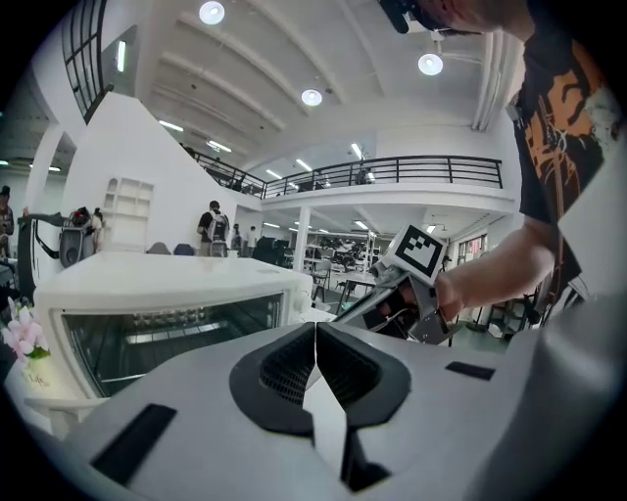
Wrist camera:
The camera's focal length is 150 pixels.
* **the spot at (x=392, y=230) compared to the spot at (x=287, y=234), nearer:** The spot at (x=392, y=230).
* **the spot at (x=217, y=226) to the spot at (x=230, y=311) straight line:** 2.63 meters.
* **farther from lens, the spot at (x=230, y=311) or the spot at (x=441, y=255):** The spot at (x=230, y=311).
